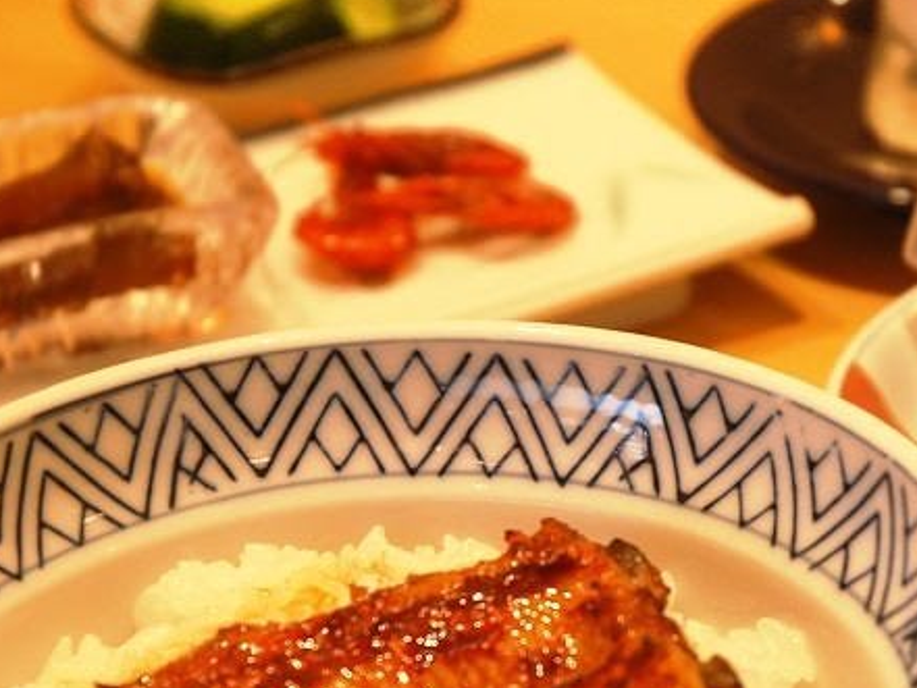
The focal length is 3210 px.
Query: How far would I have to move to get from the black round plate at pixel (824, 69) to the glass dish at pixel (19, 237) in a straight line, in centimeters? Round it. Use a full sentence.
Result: Measured in 3D, the distance from the black round plate at pixel (824, 69) to the glass dish at pixel (19, 237) is 19 centimeters.
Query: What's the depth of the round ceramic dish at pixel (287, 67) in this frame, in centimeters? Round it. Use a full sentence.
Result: Seen from the camera, the round ceramic dish at pixel (287, 67) lies at a depth of 71 centimeters.
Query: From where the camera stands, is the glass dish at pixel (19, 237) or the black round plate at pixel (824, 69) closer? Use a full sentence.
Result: Of the black round plate at pixel (824, 69) and the glass dish at pixel (19, 237), the one nearer the lens is the glass dish.
